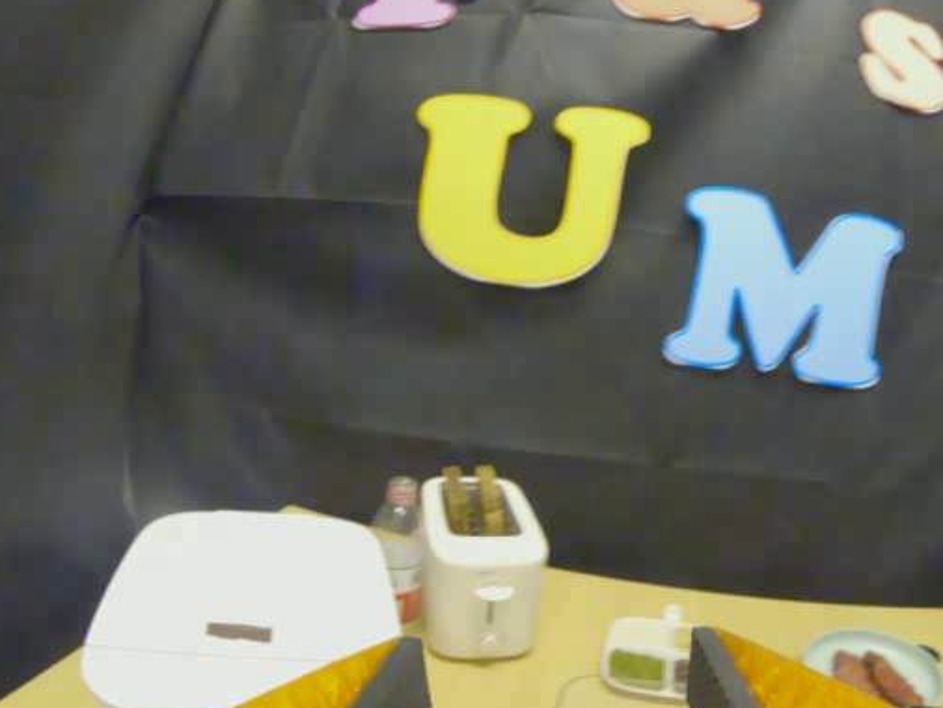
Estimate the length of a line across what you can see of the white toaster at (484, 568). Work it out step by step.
Real size: about 14.5 cm
Opposite edges: (423, 568), (545, 568)
Size in pixels = 545 - 423 = 122 px
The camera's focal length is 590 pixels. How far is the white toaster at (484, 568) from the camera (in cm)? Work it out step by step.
Depth = focal length * real size / size in pixels = 590 * 14.5 / 122 = 70.1 cm
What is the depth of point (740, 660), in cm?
12.6
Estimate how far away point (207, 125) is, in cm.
91.9
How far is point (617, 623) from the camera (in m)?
0.801
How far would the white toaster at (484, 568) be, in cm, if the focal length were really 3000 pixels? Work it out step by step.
Depth = focal length * real size / size in pixels = 3000 * 14.5 / 122 = 356.6 cm
